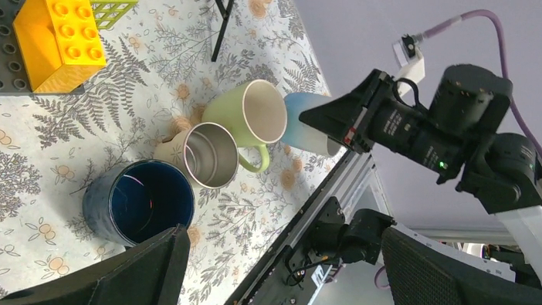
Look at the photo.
Question: The pale green mug at (x=255, y=115) is the destination. Which way should the navy mug at (x=137, y=202) be pushed: left or right?
a) right
b) left
Answer: a)

Question: Would the tan mug at (x=201, y=150) be too far for the gripper if its fingertips can move just 41 cm?
a) No
b) Yes
Answer: a)

Question: Hey, is the light blue ceramic mug at (x=301, y=137) at most 45 cm away from the gripper's fingertips if you measure in a straight line?
a) Yes
b) No
Answer: a)

Question: The tan mug at (x=201, y=150) is the goal: which vertical direction on screen gets the navy mug at (x=137, y=202) there?
a) down
b) up
Answer: b)

